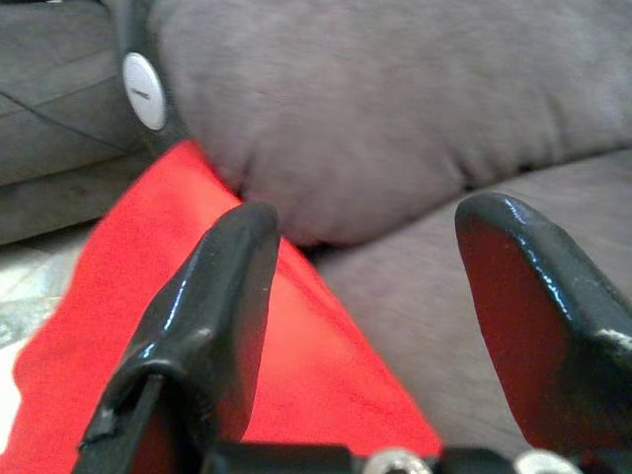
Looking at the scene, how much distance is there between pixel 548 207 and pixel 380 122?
12.4 centimetres

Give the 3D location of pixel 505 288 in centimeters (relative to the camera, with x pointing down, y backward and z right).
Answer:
(1.2, -7.8, 3.7)

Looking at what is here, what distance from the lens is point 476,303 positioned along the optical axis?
93 mm

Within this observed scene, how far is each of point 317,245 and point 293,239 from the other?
0.018 m

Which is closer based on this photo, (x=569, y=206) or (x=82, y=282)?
(x=569, y=206)

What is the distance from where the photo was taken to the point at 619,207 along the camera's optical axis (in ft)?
0.831

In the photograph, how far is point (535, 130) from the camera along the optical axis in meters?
0.293

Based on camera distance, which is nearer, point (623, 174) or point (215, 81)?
point (215, 81)

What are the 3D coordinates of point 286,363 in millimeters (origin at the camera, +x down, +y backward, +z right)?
(53, -158, -11)

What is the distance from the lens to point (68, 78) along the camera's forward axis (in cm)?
66.7

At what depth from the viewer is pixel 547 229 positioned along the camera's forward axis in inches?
2.87

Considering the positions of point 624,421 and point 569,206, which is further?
point 569,206

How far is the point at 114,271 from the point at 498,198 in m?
0.244

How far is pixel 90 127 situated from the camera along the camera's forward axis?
0.710 meters

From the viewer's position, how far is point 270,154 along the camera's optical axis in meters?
0.229

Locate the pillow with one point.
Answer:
[149, 297]

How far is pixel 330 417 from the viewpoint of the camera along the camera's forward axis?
141 mm

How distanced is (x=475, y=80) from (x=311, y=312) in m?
0.193
